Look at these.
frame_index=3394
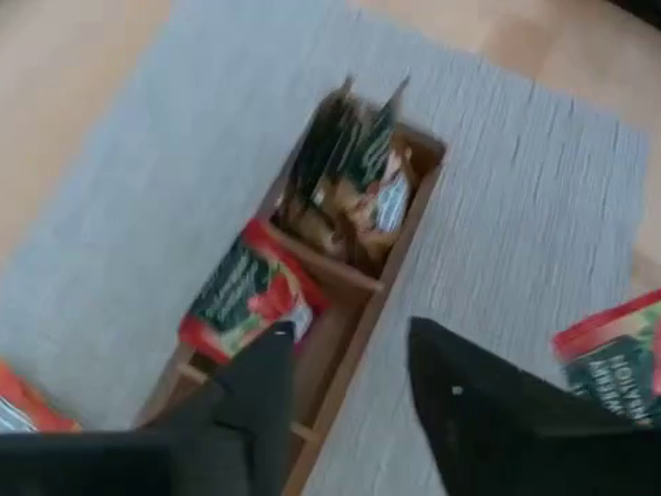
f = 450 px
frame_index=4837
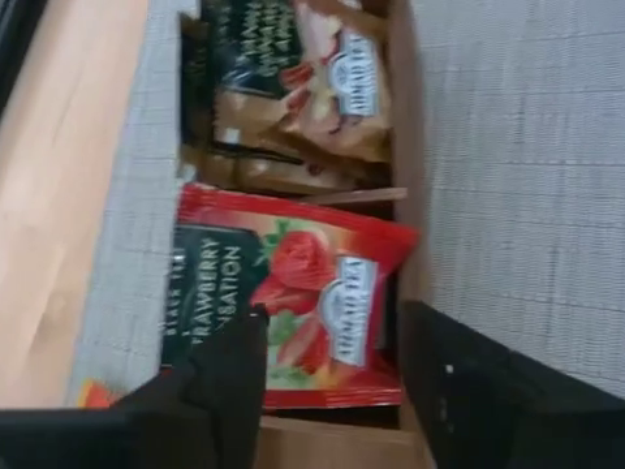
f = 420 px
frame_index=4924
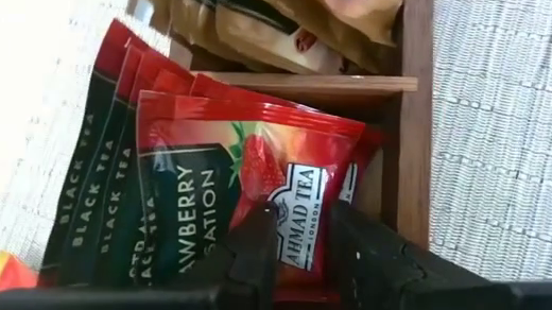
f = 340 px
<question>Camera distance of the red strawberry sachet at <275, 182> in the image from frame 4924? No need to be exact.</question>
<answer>10 cm.</answer>
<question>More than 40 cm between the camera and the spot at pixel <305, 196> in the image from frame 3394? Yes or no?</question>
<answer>No.</answer>
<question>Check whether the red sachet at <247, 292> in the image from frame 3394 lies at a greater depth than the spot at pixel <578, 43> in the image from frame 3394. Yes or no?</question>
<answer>No.</answer>
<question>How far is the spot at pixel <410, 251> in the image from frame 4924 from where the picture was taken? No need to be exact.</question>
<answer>7 cm.</answer>
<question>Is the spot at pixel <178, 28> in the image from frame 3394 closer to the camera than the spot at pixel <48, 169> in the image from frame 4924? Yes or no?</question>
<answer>No.</answer>
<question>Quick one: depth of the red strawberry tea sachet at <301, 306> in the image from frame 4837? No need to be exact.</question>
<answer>12 cm.</answer>
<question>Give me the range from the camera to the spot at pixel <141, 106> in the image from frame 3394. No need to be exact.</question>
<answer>29 cm.</answer>
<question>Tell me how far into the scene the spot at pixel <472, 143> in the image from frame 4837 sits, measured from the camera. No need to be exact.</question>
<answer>18 cm.</answer>
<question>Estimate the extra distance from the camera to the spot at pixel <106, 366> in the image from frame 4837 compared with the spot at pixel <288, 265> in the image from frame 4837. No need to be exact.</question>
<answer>10 cm.</answer>
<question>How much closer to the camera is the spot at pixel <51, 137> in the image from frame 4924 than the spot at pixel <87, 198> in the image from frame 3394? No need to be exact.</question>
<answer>10 cm.</answer>
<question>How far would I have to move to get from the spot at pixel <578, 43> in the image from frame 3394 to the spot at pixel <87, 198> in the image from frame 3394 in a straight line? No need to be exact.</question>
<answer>39 cm.</answer>
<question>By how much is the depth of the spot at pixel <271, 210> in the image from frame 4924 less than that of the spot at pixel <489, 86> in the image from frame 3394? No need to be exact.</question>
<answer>24 cm.</answer>
